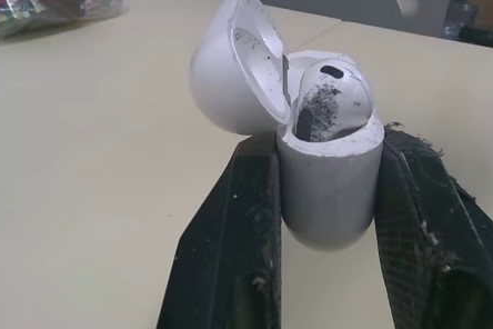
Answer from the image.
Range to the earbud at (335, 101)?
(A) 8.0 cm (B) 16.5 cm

A

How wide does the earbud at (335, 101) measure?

1.4 cm

